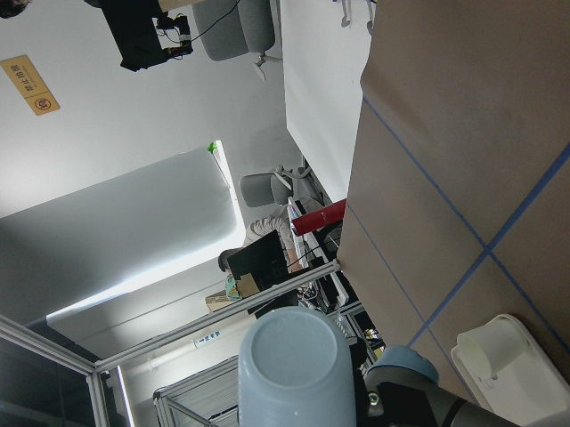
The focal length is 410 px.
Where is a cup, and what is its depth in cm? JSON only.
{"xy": [493, 344], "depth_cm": 63.6}
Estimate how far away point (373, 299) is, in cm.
130.9
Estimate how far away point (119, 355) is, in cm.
138.2
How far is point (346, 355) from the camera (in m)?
0.26
